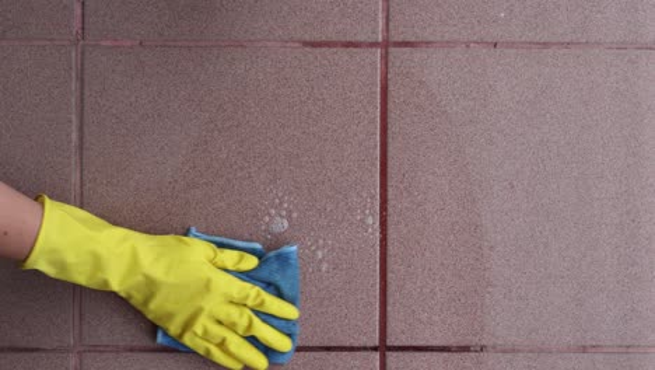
If I'm looking through this camera, how far away is the blue microfiber cloth at (x=265, y=278)? (Unit: mm) Tell me briefly.
Roughly 967 mm from the viewpoint.
distance the square tile at (x=247, y=161) and the blue microfiber cloth at (x=265, y=278)
(Unit: mm) Answer in a sentence.
I'd say 119 mm.
Estimate the camera's range to the glove cuff. (Unit: mm) Answer in a sentence.
The depth is 912 mm.
what is distance of the square tile at (x=247, y=161) to the camera
(Unit: mm) Answer in a sentence.
I'd estimate 982 mm.
